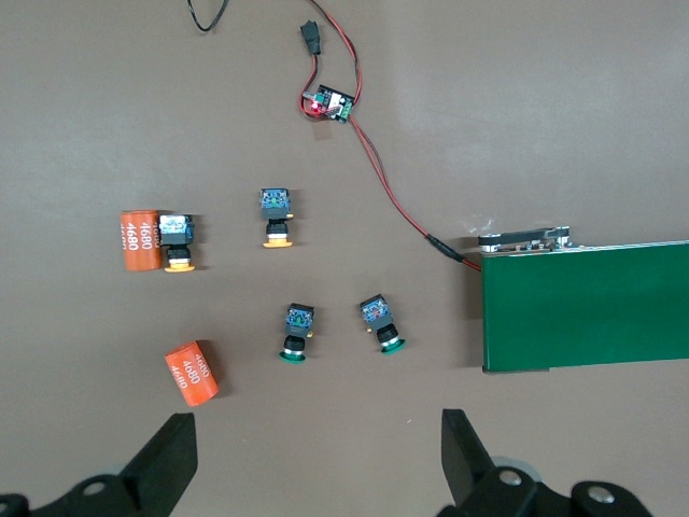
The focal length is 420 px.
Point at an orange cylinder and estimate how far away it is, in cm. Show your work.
Position in the image: (190, 371)
Edge pixels: (178, 347), (205, 400)
Size in pixels = sqrt((205 - 178)^2 + (400 - 347)^2) = 59 px
True size: about 8.4 cm
Distance = focal length * true size / size in pixels = 420 * 8.4 / 59 = 59.8 cm
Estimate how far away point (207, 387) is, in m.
0.58
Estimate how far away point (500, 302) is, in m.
0.52
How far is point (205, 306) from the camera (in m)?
0.60
